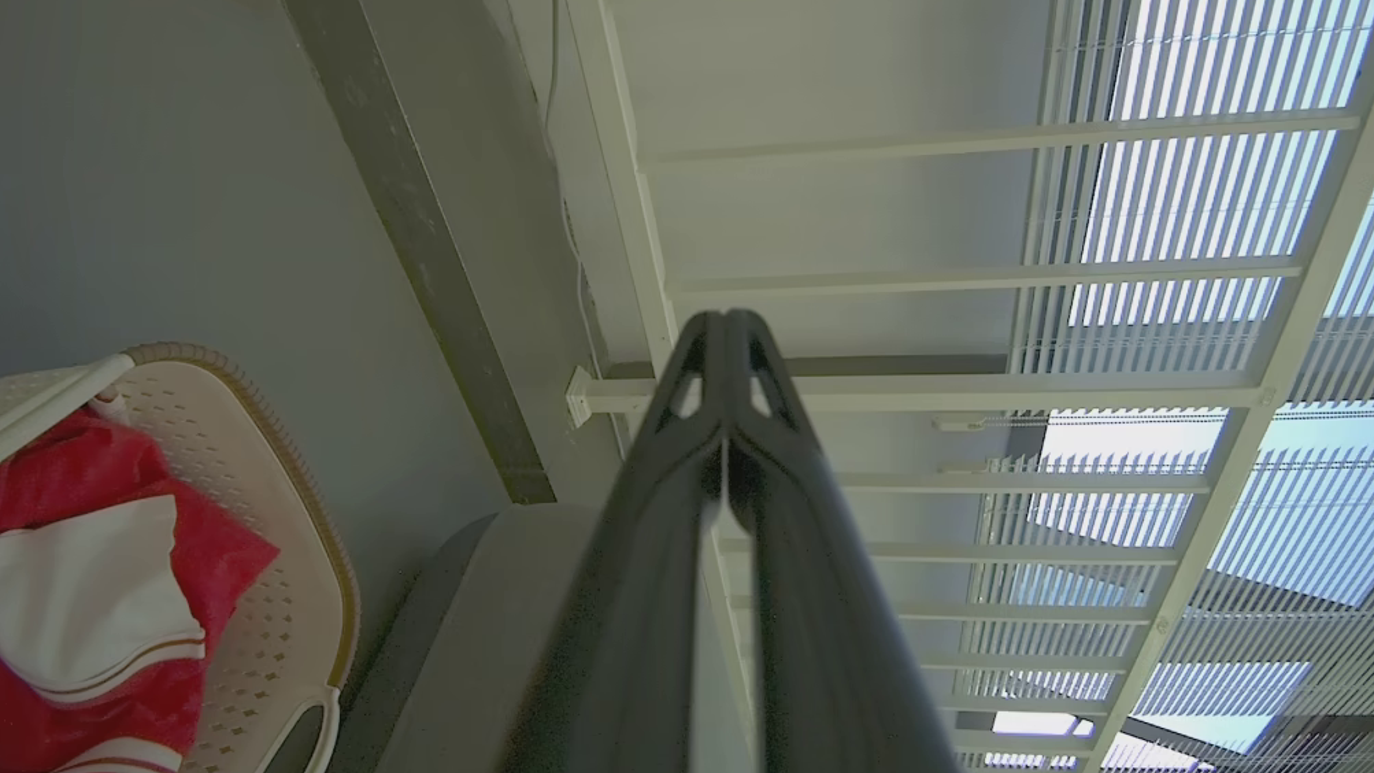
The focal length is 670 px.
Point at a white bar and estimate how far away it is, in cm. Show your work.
Position in the image: (1088, 133)
Opposite edges: (643, 163), (1359, 116)
Apparent size = √((1359 − 643)² + (163 − 116)²) = 718 px
True size ≈ 76.9 cm
Depth = focal length × true size / apparent size = 670 × 76.9 / 718 = 71.8 cm
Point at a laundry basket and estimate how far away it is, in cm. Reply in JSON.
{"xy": [284, 654], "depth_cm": 45.1}
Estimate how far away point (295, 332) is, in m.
0.595
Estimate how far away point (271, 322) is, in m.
0.572
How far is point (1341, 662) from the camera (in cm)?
133.4
